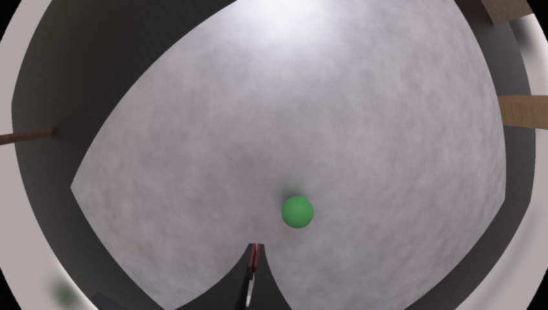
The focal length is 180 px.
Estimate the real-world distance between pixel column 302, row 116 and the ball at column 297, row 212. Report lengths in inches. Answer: 4.9
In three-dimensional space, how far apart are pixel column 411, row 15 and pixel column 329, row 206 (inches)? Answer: 15.1
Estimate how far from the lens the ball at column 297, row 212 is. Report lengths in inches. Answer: 8.5
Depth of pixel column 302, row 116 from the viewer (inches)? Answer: 9.4
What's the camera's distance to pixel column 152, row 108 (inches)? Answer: 9.4
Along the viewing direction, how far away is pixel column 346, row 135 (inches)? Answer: 9.6
